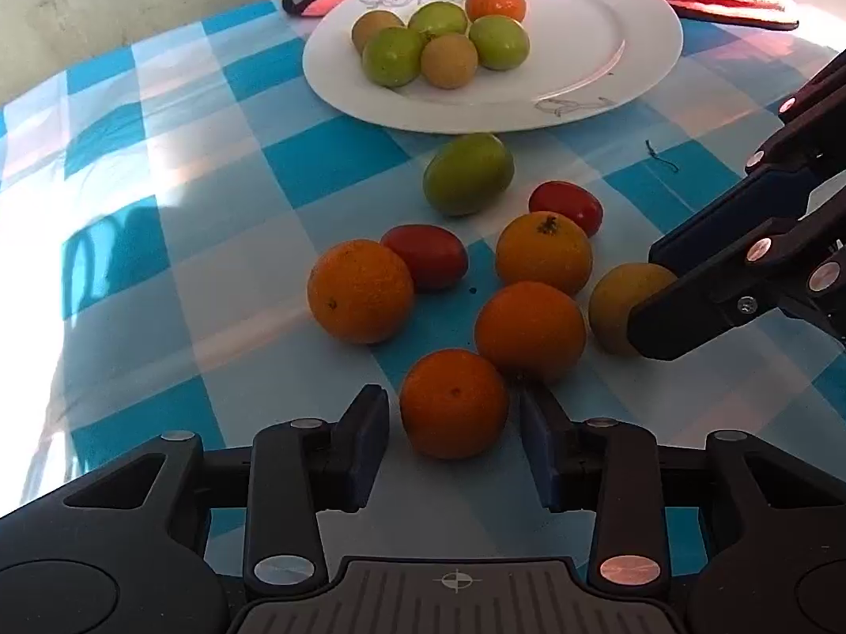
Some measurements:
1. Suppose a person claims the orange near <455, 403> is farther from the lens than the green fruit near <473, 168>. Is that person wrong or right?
wrong
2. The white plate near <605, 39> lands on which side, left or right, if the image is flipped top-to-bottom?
right
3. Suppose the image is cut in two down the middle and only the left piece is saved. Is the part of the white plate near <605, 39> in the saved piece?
no
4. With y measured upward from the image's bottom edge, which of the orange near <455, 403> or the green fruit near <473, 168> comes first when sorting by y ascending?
the orange
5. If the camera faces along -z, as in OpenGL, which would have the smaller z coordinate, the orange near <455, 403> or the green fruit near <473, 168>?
the green fruit
